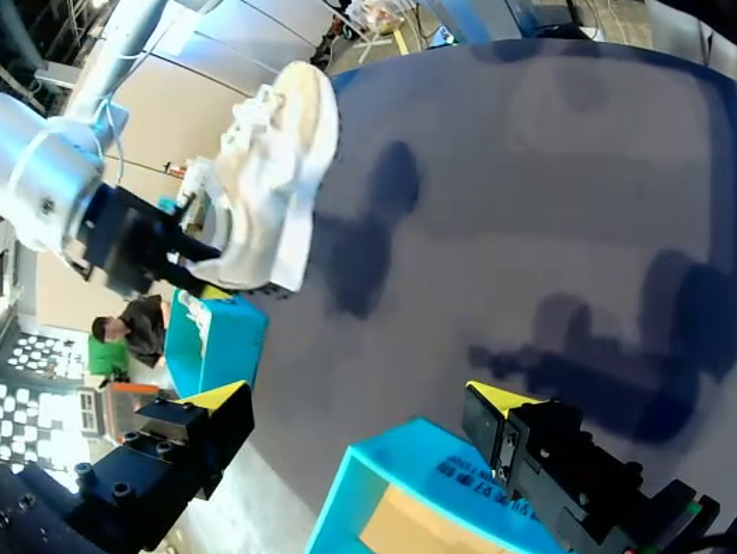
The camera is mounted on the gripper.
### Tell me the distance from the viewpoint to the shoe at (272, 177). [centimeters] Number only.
26.9

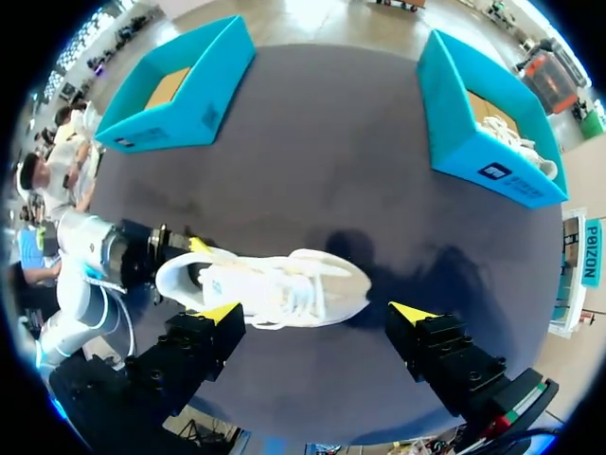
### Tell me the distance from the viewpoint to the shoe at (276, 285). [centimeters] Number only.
20.2

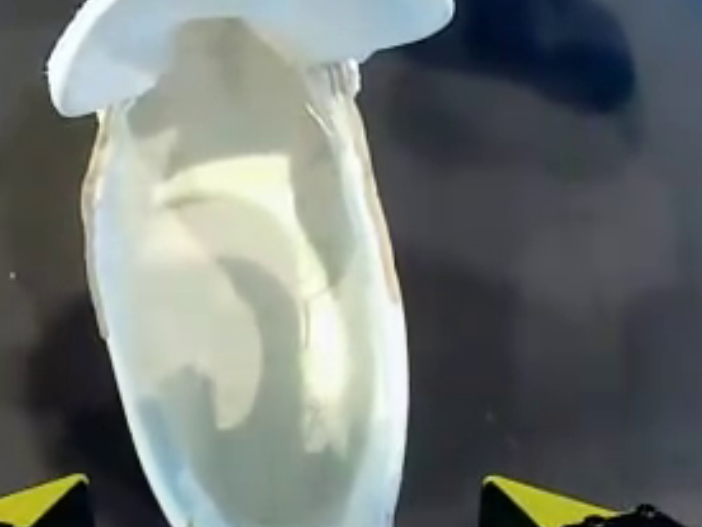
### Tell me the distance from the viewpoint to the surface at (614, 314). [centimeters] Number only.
28.1

